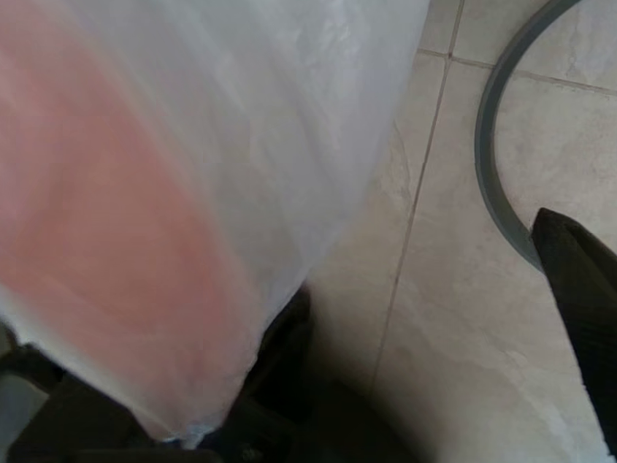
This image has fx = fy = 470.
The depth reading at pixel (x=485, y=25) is 32.7 cm.
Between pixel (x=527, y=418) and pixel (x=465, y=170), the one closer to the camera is pixel (x=465, y=170).
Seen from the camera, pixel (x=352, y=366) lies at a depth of 54.4 cm.
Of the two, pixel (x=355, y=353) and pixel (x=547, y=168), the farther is pixel (x=355, y=353).
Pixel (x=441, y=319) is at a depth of 45.8 cm.
